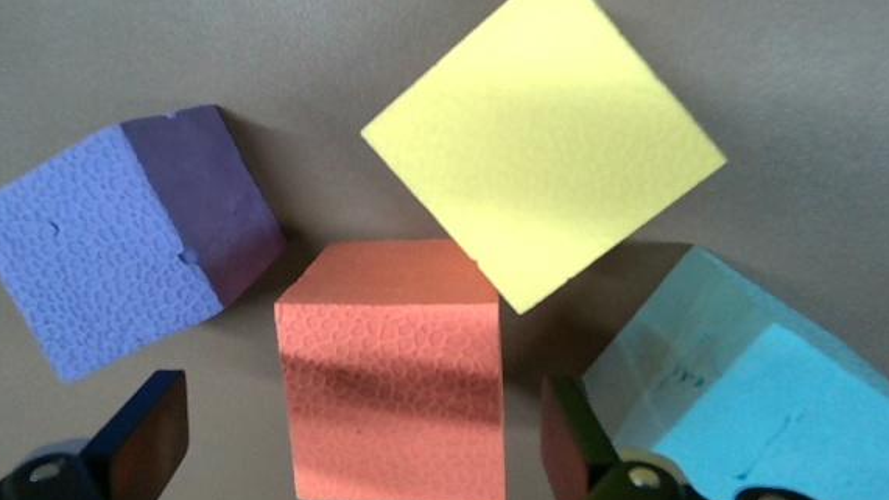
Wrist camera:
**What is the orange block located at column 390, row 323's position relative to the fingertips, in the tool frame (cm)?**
Right by 0.7 centimeters, then up by 2.5 centimeters, then back by 0.5 centimeters

